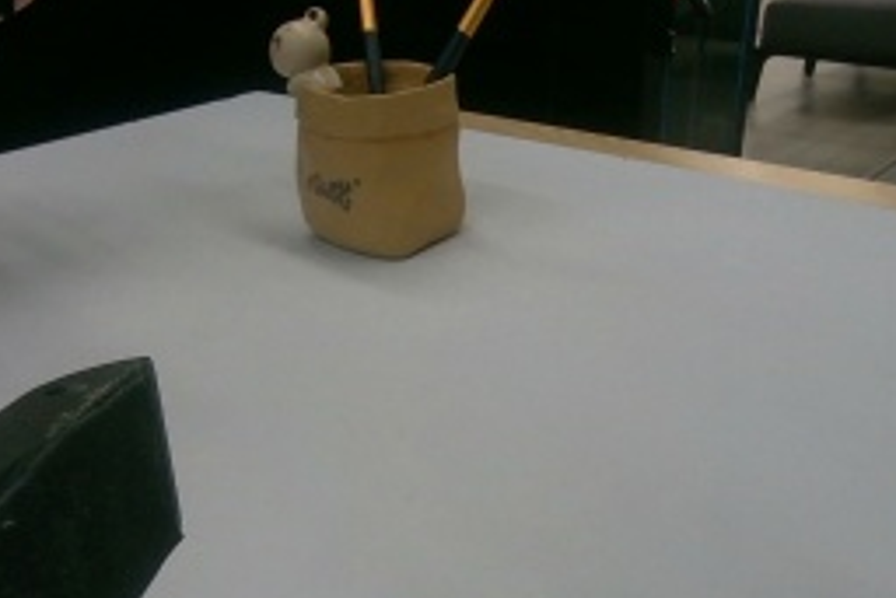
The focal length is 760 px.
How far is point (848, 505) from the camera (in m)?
0.21
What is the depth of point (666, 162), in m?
0.53
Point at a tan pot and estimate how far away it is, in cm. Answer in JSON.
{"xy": [379, 187], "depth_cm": 34.9}
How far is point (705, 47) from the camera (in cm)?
188.1
